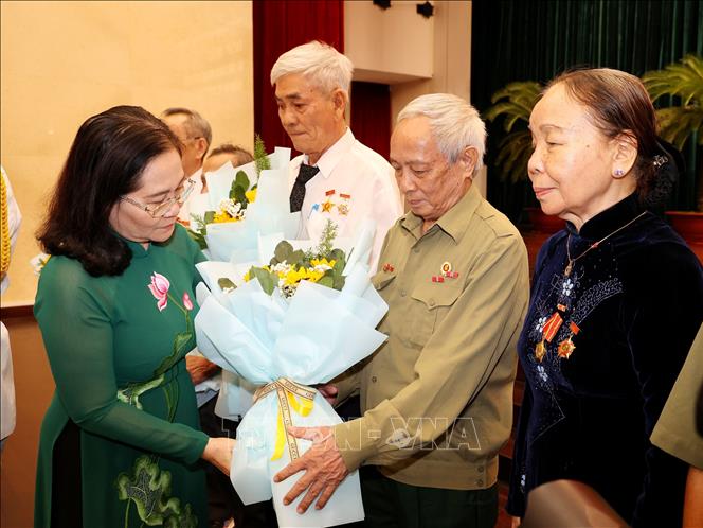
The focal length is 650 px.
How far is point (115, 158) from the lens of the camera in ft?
4.99

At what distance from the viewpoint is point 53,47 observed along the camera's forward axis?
4740 mm

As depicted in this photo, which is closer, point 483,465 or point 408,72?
point 483,465

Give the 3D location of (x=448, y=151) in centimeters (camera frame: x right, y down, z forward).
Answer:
(26, -30, 173)

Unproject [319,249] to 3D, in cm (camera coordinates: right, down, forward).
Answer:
(-8, -3, 156)

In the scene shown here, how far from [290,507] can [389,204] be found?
1443mm

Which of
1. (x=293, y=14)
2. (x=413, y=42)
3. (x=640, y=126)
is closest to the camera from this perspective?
(x=640, y=126)

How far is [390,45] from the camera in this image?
836 centimetres

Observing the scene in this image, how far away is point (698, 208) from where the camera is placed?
191 inches

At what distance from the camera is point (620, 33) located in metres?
7.46

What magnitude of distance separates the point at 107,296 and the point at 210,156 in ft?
6.92

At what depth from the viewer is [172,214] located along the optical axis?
1616 millimetres

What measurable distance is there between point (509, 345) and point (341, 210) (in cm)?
111

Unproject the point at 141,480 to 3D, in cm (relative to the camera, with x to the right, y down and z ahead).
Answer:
(-53, 55, 166)

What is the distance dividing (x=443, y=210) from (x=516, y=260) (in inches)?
10.3

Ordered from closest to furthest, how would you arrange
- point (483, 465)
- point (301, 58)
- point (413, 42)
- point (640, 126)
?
point (640, 126) < point (483, 465) < point (301, 58) < point (413, 42)

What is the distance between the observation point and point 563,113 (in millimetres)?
1384

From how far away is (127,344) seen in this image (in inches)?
61.6

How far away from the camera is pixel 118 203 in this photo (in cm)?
156

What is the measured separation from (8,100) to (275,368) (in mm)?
4140

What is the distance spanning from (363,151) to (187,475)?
155 cm

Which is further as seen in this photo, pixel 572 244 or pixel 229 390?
pixel 229 390

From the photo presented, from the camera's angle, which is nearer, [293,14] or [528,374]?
[528,374]
